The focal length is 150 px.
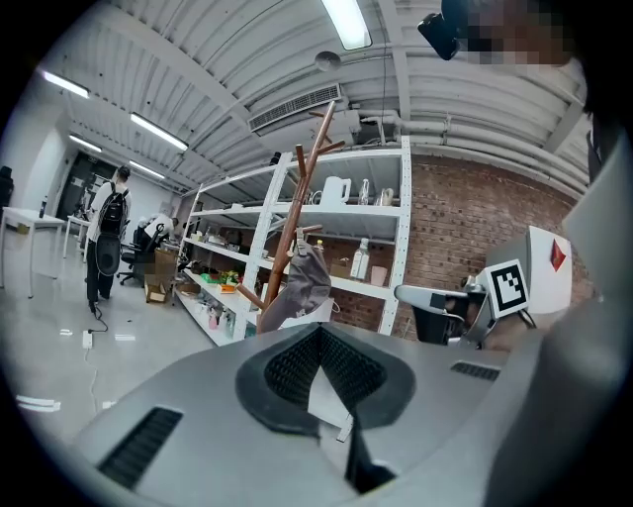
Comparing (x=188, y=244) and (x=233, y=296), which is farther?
(x=188, y=244)

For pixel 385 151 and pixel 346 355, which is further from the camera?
pixel 385 151

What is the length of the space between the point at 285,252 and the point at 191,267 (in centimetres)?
210.4

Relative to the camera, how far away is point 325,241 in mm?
1574

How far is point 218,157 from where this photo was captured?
8.801 ft

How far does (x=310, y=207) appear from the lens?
0.951m

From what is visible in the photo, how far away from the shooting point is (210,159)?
9.103ft

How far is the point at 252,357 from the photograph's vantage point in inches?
2.41

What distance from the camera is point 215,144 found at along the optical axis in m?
2.229

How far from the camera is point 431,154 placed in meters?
1.270

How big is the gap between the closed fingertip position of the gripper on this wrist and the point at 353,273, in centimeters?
71.2

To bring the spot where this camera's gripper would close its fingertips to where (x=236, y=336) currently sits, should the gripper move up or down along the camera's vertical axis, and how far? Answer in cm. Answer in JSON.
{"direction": "down", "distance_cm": 63.8}

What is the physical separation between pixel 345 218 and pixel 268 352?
968mm

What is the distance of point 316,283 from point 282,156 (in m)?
1.286

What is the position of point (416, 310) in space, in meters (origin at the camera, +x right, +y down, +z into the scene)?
(0.149, 0.089, 0.191)

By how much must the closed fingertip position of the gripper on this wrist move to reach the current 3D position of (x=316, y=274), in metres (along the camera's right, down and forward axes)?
(-0.009, 0.011, 0.294)

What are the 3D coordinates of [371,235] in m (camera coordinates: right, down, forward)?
(0.468, -0.139, 1.243)

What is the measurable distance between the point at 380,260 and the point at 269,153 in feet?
8.799

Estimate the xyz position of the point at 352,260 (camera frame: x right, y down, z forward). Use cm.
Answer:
(34.3, 9.4, 142.5)

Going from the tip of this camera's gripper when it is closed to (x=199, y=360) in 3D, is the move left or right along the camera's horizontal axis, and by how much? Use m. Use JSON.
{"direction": "left", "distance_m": 0.067}

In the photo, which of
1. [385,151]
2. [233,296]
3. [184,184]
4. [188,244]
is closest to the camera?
[385,151]

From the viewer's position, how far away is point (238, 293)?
1373mm

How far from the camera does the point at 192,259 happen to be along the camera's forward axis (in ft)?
9.314

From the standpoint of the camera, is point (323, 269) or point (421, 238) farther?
point (421, 238)

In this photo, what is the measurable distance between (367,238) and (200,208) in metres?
2.854

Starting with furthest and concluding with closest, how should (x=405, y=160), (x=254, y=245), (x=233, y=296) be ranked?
(x=233, y=296) → (x=254, y=245) → (x=405, y=160)

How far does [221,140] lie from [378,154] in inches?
116.08
